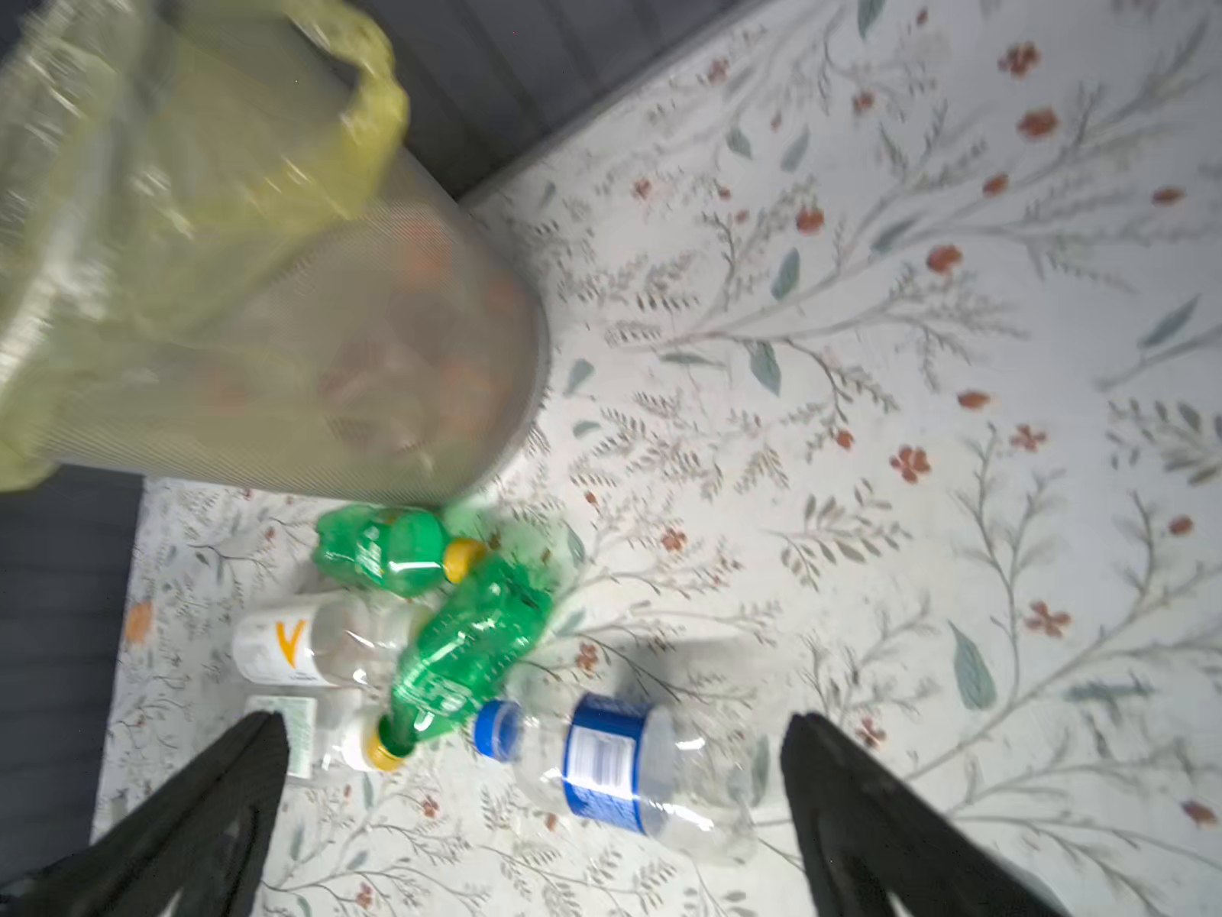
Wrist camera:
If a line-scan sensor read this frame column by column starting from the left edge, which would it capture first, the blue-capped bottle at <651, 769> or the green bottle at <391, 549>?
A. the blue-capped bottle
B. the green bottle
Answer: B
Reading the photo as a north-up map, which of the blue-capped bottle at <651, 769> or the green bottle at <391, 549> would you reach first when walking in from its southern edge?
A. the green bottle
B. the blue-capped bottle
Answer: B
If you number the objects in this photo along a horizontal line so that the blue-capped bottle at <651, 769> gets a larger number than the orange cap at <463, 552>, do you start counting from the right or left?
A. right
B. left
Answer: B
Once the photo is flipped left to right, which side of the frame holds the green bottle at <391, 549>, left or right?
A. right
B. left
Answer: A
